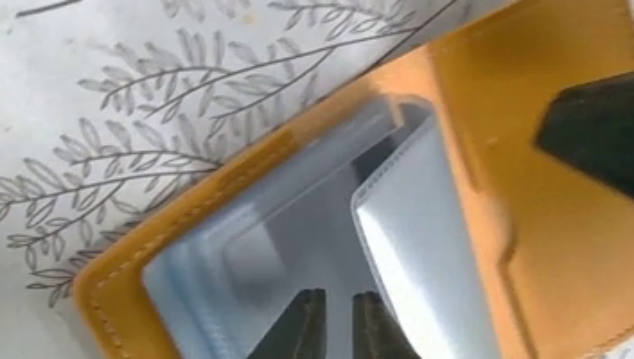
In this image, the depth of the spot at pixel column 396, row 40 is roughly 7.4 inches.
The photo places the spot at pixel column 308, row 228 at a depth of 6.1 inches.
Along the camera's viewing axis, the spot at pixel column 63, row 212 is 5.6 inches out.
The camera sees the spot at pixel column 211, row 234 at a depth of 5.8 inches.
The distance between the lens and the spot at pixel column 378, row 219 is 5.8 inches.
